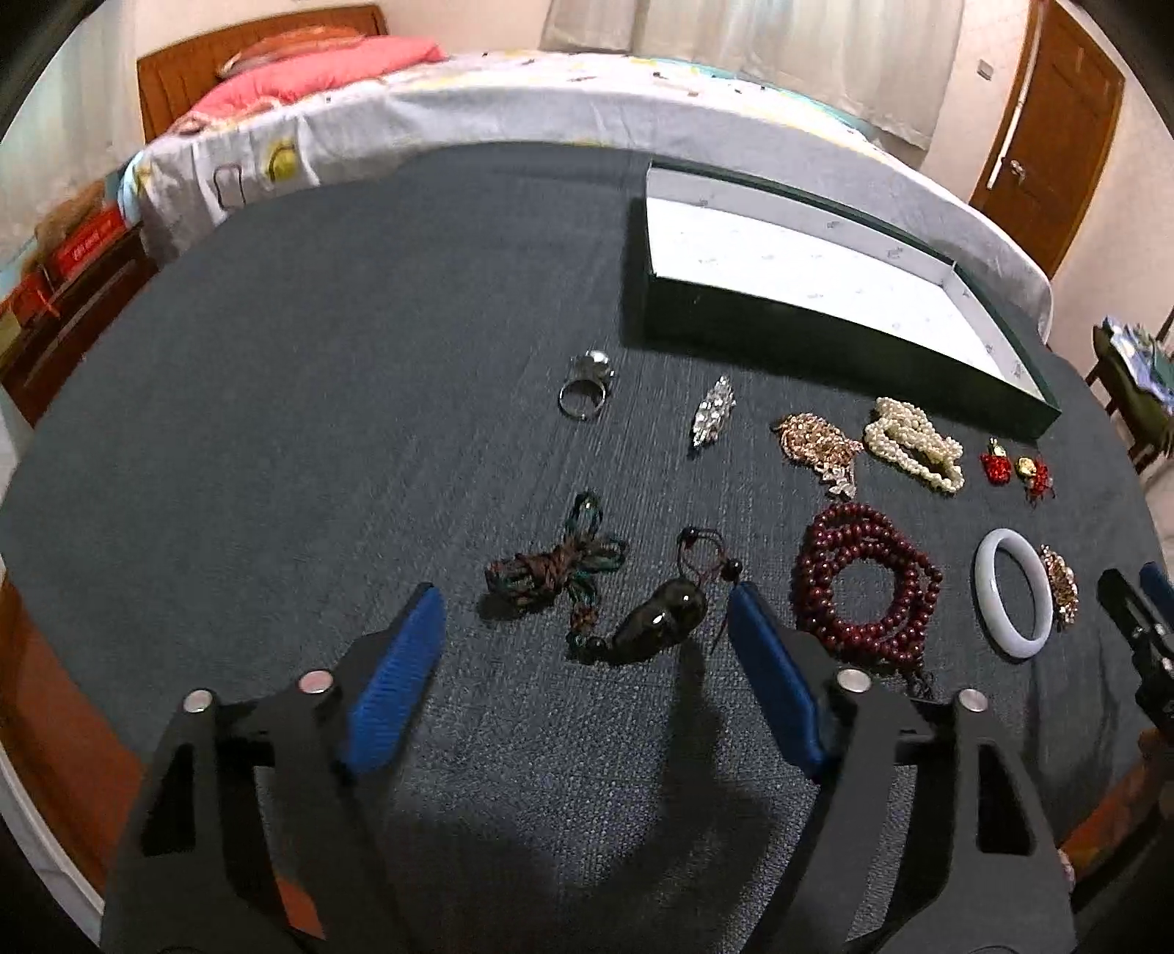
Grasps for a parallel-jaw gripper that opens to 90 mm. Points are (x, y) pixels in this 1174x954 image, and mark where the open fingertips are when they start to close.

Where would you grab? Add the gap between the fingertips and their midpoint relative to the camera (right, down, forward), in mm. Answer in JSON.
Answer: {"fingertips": [[567, 393], [615, 360]], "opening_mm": 31, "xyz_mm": [2, -42, 189]}

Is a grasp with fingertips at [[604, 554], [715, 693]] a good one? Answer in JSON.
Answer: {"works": true}

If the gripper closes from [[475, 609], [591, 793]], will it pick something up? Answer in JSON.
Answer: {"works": false, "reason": "misses"}

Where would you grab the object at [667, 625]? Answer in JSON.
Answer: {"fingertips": [[608, 550], [700, 700]]}

